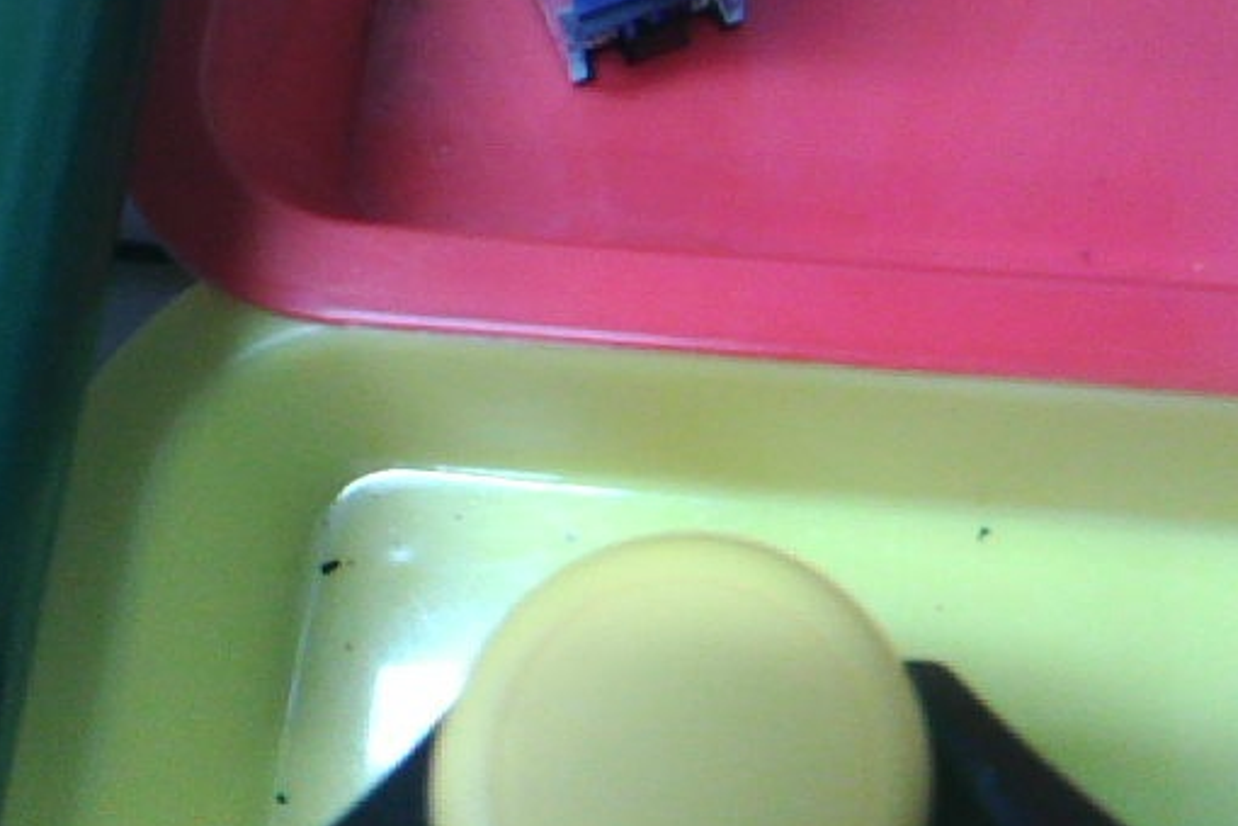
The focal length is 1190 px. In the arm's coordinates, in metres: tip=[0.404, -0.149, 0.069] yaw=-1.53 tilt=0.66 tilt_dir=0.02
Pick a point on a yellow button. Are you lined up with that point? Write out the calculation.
Yellow button: pixel (680, 788)
Spot straight below the gripper: (721, 767)
Gap right in the image: about -0.003 m
Gap up in the image: about -0.002 m
Image right, in the arm's axes = (cos(yaw), sin(yaw)) = (cos(-1.53), sin(-1.53)) = (0.041, -0.999)
Image up, in the arm's axes = (-sin(yaw), cos(yaw)) = (0.999, 0.041)
Move = gap right * image right + gap up * image up = -0.003 * (0.041, -0.999) + (-0.002) * (0.999, 0.041) = (-0.002, 0.003) m
New position = tip + move = (0.404, -0.149) + (-0.002, 0.003) = (0.402, -0.146) m
Length of the move = sqrt((-0.002)^2 + 0.003^2) = 0.004 m
Lined up (within 0.02 m)? 0.004 < 0.02, so yes
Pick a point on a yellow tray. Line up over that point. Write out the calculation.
Yellow tray: pixel (1210, 598)
Spot straight below the gripper: (721, 767)
Gap right in the image: about 0.071 m
Gap up in the image: about 0.024 m
Image right, in the arm's axes = (cos(yaw), sin(yaw)) = (cos(-1.53), sin(-1.53)) = (0.041, -0.999)
Image up, in the arm's axes = (-sin(yaw), cos(yaw)) = (0.999, 0.041)
Move = gap right * image right + gap up * image up = 0.071 * (0.041, -0.999) + 0.024 * (0.999, 0.041) = (0.027, -0.070) m
New position = tip + move = (0.404, -0.149) + (0.027, -0.070) = (0.431, -0.219) m
Length of the move = sqrt(0.027^2 + (-0.070)^2) = 0.075 m
Lined up before the move (within 0.02 m)? 0.075 >= 0.02, so no
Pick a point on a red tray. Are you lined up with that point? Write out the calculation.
Red tray: pixel (1127, 132)
Spot straight below the gripper: (721, 767)
Gap right in the image: about 0.066 m
Gap up in the image: about 0.095 m
Image right, in the arm's axes = (cos(yaw), sin(yaw)) = (cos(-1.53), sin(-1.53)) = (0.041, -0.999)
Image up, in the arm's axes = (-sin(yaw), cos(yaw)) = (0.999, 0.041)
Move = gap right * image right + gap up * image up = 0.066 * (0.041, -0.999) + 0.095 * (0.999, 0.041) = (0.098, -0.062) m
New position = tip + move = (0.404, -0.149) + (0.098, -0.062) = (0.502, -0.211) m
Length of the move = sqrt(0.098^2 + (-0.062)^2) = 0.116 m
Lined up (within 0.02 m)? 0.116 >= 0.02, so no
